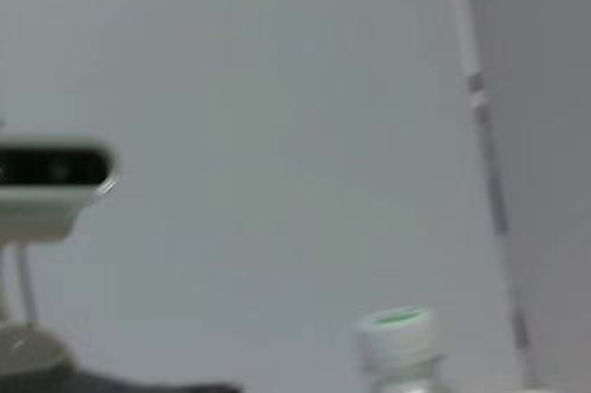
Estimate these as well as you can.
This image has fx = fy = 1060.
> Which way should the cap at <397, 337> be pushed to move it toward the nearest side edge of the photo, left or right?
Right.
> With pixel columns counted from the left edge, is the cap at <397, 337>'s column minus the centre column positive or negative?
Positive.
